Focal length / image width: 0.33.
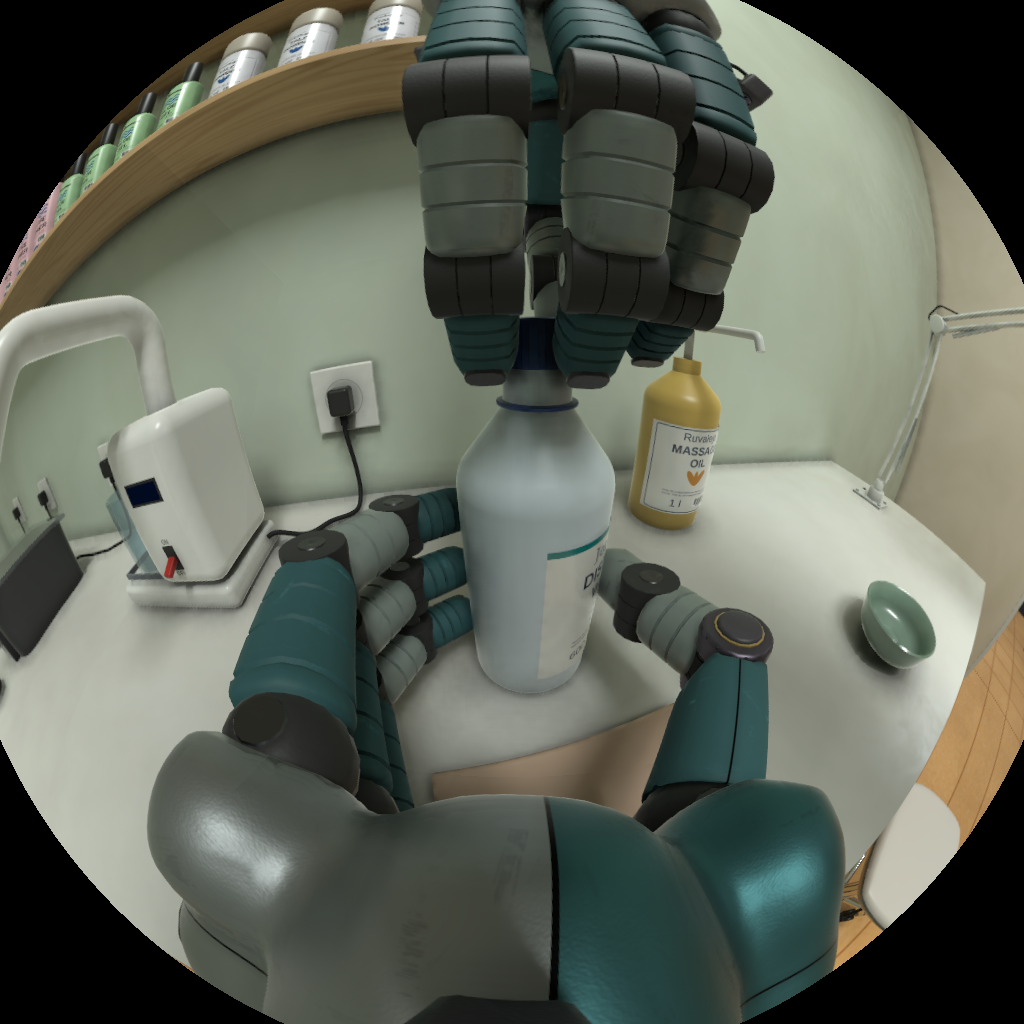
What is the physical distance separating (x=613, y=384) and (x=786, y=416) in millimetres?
429

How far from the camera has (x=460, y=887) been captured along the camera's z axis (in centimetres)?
1.7

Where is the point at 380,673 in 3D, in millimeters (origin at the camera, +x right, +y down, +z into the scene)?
(-64, 79, 143)

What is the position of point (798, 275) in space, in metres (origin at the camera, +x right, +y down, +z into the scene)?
(0.538, -0.444, 0.355)

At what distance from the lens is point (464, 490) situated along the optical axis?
14.2 centimetres

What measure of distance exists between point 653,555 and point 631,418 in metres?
0.230

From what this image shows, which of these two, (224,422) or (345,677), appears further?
(224,422)

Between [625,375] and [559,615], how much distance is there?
38.5cm

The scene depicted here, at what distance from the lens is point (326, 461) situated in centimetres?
41.1

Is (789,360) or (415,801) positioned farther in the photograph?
(789,360)

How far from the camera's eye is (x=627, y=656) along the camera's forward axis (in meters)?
0.225

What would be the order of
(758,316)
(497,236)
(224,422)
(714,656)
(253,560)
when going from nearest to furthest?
(497,236) → (714,656) → (224,422) → (253,560) → (758,316)

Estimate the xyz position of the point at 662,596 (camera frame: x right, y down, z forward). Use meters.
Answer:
(0.069, 0.039, 0.142)

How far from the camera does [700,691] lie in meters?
0.089

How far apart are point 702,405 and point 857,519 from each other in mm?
441

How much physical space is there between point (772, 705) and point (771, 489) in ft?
1.387

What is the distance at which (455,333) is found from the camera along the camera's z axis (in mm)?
92

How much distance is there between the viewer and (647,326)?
0.370 ft

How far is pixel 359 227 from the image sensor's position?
267 mm

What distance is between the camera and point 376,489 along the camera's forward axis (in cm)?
44.8

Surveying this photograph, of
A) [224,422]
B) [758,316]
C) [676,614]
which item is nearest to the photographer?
[676,614]

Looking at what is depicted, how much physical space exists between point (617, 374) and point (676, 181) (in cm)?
39.1

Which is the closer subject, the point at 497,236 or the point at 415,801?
the point at 497,236
